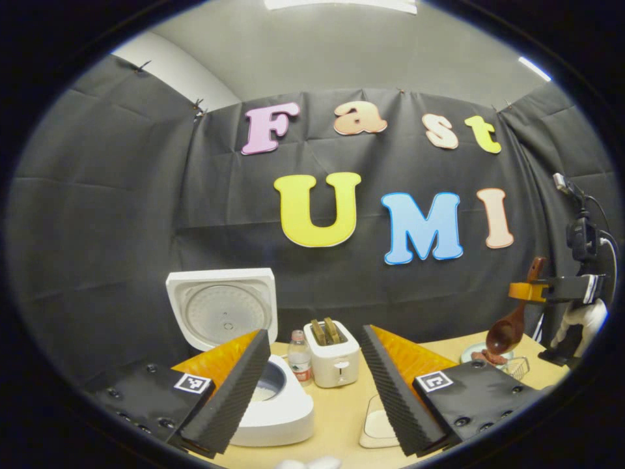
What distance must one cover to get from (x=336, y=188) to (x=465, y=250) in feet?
2.121

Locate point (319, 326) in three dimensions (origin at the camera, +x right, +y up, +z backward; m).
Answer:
(0.021, -0.331, -0.599)

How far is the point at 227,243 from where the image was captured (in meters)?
0.885

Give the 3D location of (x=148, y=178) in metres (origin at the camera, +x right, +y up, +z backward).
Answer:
(-0.751, 0.291, -0.697)

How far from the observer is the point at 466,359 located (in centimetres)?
42.7

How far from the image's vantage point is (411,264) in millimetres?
768

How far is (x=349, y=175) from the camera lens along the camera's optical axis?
0.843 meters

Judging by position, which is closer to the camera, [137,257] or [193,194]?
[137,257]

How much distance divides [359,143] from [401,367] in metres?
0.954

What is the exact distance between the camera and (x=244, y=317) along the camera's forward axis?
46.9cm

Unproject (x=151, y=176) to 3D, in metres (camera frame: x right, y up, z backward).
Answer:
(-0.751, 0.310, -0.716)

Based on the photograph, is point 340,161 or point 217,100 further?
point 217,100

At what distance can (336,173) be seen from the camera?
851mm

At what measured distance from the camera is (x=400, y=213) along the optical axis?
2.578ft

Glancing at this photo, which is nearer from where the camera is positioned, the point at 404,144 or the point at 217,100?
the point at 404,144

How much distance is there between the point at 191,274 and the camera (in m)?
0.407

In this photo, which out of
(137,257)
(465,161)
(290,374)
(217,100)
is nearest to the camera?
(290,374)

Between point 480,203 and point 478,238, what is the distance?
18.8 cm

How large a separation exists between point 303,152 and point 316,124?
20.3 centimetres

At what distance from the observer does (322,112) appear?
89.7 cm

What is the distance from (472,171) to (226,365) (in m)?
1.120

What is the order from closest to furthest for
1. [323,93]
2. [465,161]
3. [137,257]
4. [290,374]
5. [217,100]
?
[290,374]
[137,257]
[465,161]
[323,93]
[217,100]

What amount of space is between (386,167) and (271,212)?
21.44 inches
